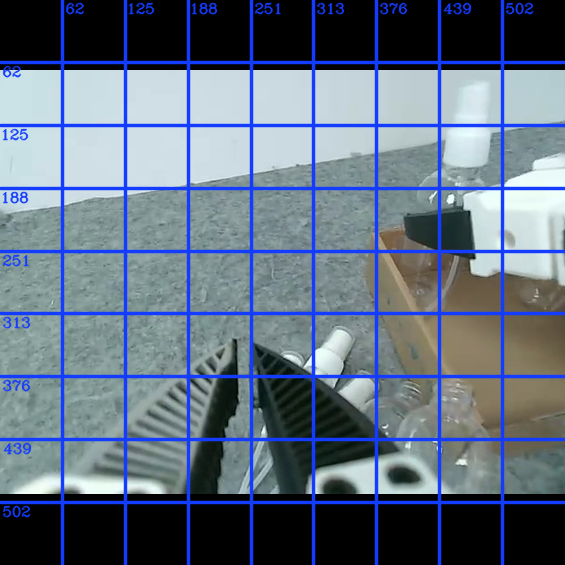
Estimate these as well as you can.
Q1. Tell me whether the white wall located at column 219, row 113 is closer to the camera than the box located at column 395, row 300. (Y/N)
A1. N

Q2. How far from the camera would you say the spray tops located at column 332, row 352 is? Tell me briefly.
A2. Maybe 27.9 centimeters.

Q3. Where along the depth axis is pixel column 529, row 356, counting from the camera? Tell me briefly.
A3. I'd say 27.9 centimeters.

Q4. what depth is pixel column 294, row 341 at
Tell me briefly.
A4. 30.3 centimeters.

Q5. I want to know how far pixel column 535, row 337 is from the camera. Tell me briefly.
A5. Depth: 29.0 centimeters.

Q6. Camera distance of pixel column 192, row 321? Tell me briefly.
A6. Maybe 31.9 centimeters.

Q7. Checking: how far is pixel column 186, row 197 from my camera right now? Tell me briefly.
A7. Estimated at 43.8 centimeters.

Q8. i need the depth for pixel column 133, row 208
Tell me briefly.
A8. Close to 42.5 centimeters.

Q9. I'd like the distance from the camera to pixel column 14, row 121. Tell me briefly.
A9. That's 39.7 centimeters.

